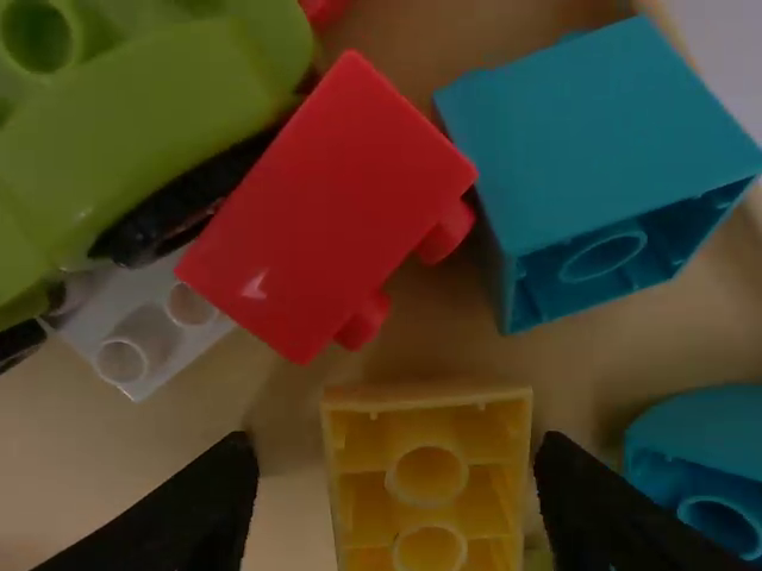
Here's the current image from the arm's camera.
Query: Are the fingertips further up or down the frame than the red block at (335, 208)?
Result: In the frame, the fingertips appear further down.
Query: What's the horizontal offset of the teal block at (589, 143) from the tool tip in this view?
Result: Estimate: 2.5 cm to the right.
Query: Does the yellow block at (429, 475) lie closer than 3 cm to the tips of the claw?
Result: Yep
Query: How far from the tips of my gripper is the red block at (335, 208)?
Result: 6.2 cm in a straight line.
